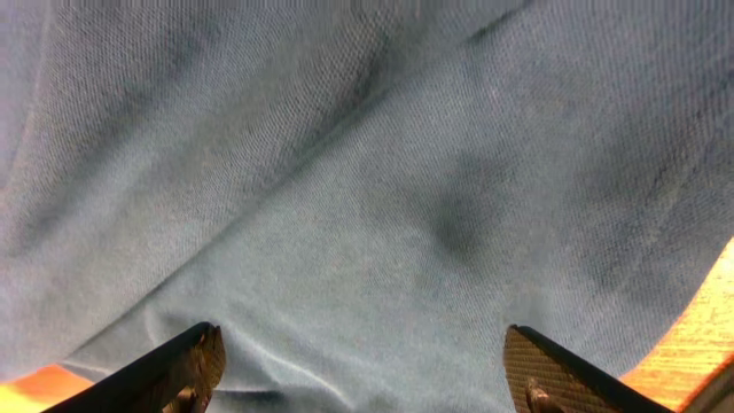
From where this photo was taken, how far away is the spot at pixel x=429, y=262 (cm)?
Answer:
13.8
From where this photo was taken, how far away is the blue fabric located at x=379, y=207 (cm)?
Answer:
13.1
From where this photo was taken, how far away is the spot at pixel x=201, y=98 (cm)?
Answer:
13.3
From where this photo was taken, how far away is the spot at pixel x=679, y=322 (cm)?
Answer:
12.1
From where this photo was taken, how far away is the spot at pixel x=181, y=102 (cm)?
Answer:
13.6
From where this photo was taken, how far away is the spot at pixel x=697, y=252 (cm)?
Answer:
10.8
